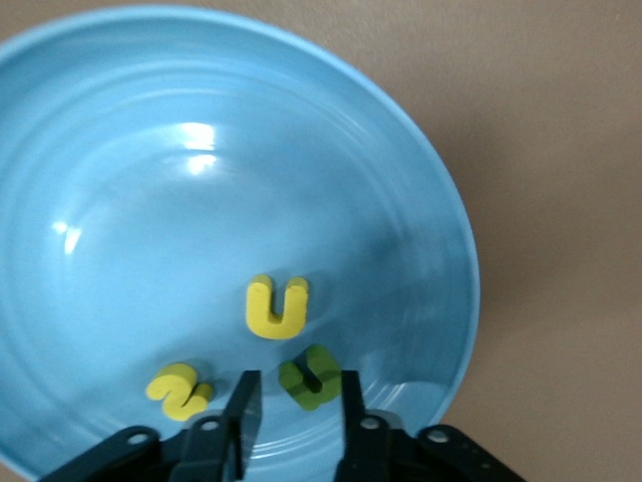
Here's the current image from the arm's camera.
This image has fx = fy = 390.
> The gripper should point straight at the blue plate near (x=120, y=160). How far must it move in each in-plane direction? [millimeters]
left: 62 millimeters, up: 95 millimeters
